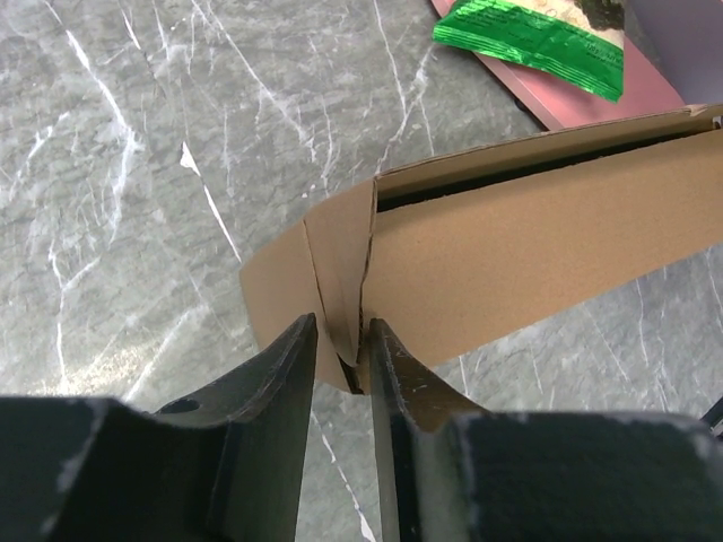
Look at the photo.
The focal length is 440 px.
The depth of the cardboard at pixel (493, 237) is seventeen centimetres.
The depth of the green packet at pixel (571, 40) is thirty-eight centimetres.
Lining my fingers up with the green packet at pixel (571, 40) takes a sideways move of nineteen centimetres right.
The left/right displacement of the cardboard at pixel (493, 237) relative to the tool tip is six centimetres right.
